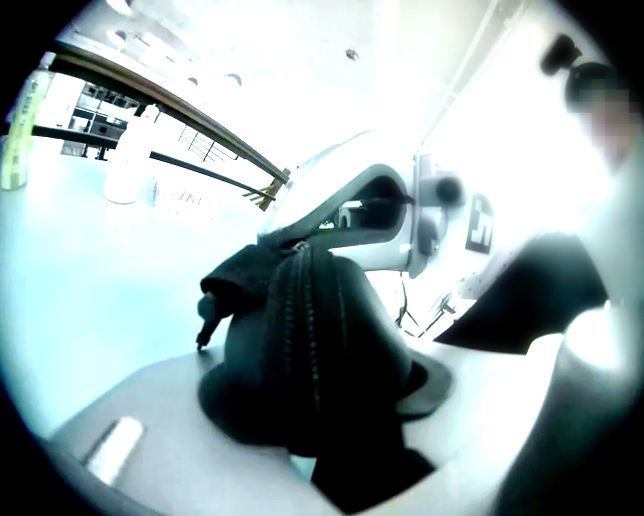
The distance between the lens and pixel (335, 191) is seven centimetres.
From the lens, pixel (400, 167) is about nine centimetres away.
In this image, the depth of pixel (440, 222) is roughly ten centimetres.
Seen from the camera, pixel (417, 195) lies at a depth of ten centimetres.
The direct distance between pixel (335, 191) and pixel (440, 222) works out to eight centimetres.
